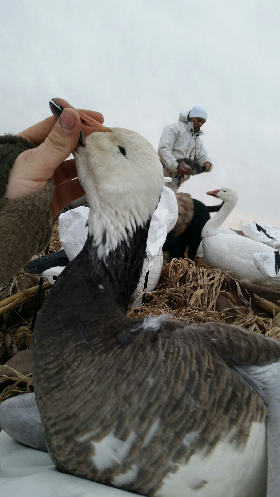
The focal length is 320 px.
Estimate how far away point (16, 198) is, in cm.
65.3
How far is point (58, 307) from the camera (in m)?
0.677
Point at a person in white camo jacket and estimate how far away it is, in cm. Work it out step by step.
Pixel: (184, 146)
Opposite edges: (172, 189), (196, 105)
Apparent span = √((196 - 172)² + (189 - 105)²) = 87 px
Physical span ≈ 85.0 cm
Depth = focal length · physical span / apparent span = 320 · 85.0 / 87 = 312.6 cm
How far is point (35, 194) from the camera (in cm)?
66.9
